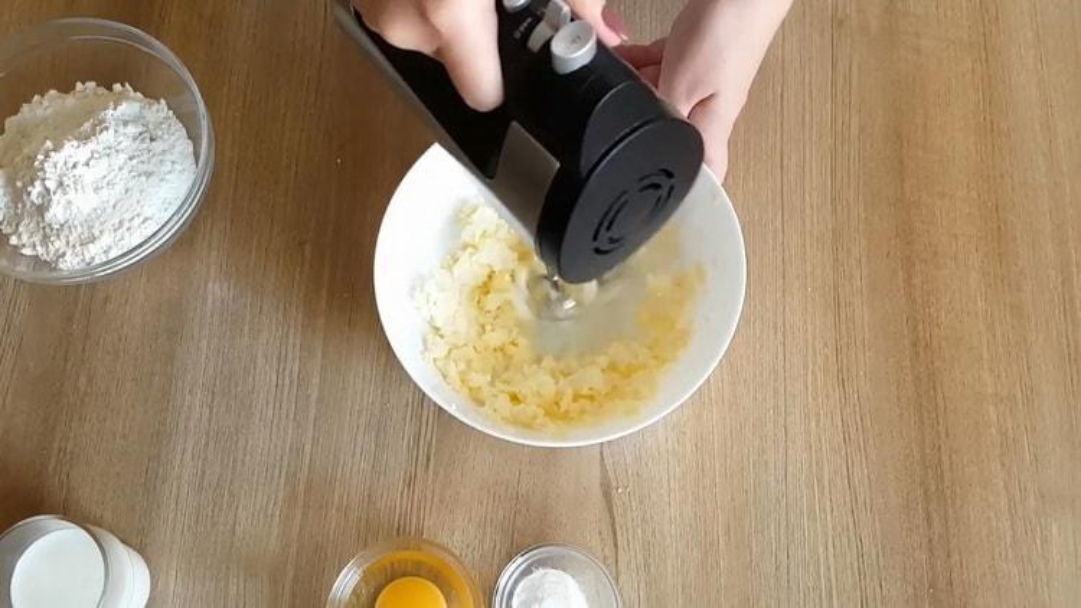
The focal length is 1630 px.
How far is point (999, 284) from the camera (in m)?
1.002
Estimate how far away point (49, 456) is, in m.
0.987
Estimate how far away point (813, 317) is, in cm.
99.8
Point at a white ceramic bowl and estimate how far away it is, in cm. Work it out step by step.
Position in the image: (438, 235)
Opposite edges: (375, 267), (738, 319)
Span in pixels = √((738 - 375)² + (319 - 267)²) = 367 px
Physical span ≈ 22.0 cm
Depth = focal length · physical span / span in pixels = 1630 · 22.0 / 367 = 97.7 cm
